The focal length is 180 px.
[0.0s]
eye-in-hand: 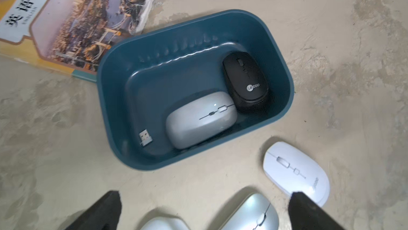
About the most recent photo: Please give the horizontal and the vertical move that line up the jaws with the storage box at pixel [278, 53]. Getting the TCP in line with the storage box at pixel [278, 53] takes 10.1 cm to the right and 2.6 cm up.
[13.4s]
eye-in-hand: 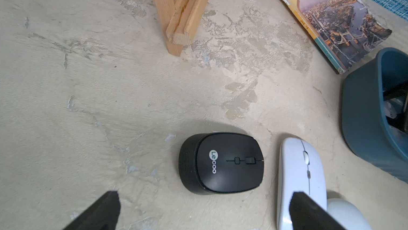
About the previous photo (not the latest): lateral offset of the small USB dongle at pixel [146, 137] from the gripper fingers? Measured left/right from the fingertips, the small USB dongle at pixel [146, 137] sits 8.8 cm to the left.
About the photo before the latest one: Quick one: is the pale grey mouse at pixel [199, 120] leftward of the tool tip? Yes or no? yes
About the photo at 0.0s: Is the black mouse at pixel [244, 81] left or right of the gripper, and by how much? The side offset from the fingertips to the black mouse at pixel [244, 81] works out to 5.7 cm to the right.
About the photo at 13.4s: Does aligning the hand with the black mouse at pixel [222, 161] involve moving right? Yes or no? yes
